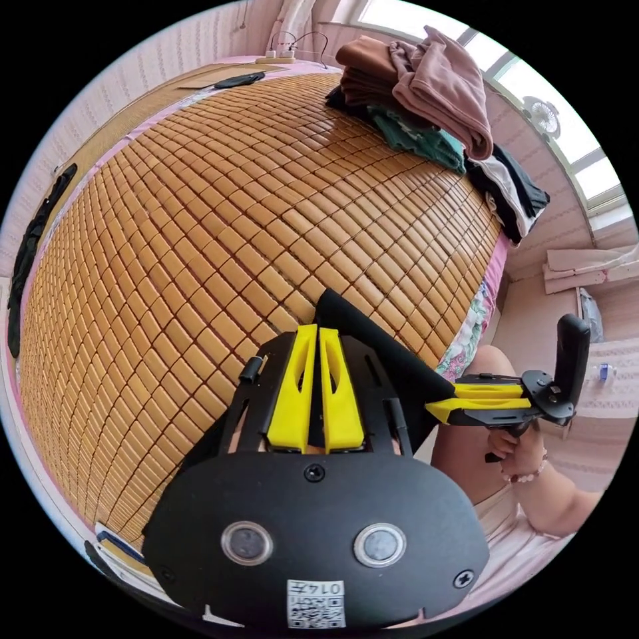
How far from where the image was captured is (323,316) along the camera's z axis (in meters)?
0.156
